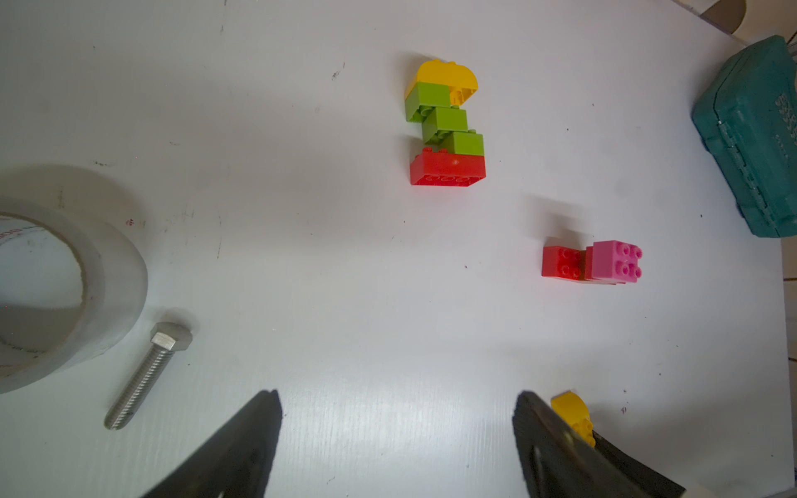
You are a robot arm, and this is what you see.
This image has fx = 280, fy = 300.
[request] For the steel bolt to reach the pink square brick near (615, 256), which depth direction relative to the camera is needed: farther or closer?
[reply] farther
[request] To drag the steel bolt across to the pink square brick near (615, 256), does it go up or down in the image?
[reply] up
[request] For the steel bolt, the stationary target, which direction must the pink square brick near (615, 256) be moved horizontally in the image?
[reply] left
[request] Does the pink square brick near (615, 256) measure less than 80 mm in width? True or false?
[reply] true
